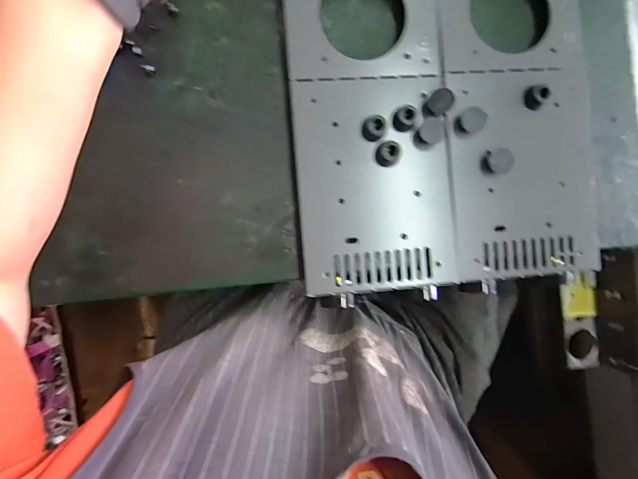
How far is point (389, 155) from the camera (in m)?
0.309
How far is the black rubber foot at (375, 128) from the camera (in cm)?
31.5
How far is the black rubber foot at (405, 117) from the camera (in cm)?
31.8
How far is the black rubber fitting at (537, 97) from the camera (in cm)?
32.5
